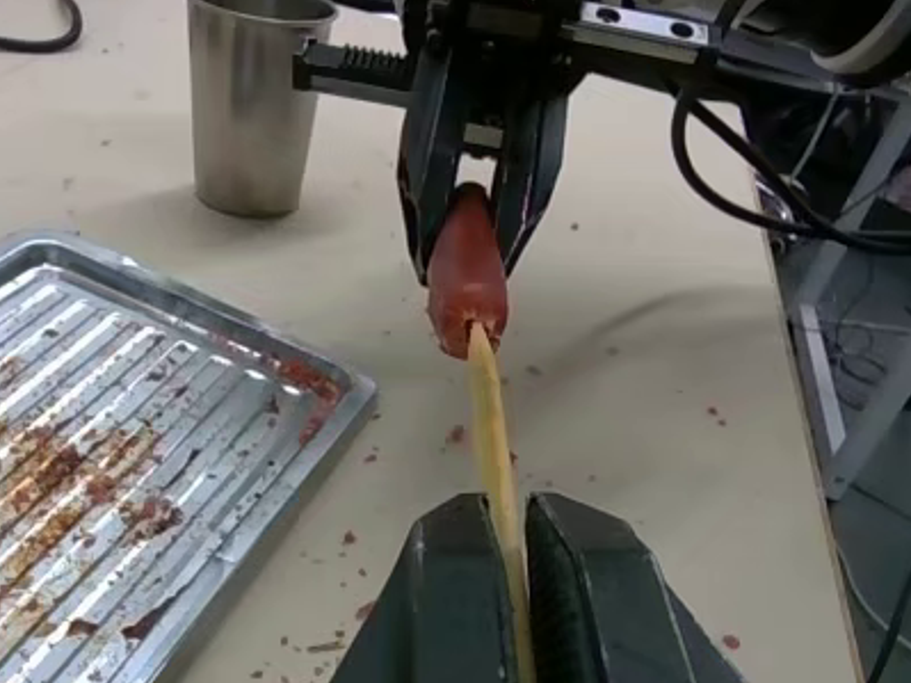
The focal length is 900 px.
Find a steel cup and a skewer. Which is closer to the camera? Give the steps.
Steel cup: at (252, 94), depth ≈ 35.8 cm
Skewer: at (492, 432), depth ≈ 13.9 cm
Comparison: 13.9 < 35.8
Closer to the camera: skewer
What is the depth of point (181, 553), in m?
0.23
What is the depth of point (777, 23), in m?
0.30
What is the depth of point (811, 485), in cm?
30.4
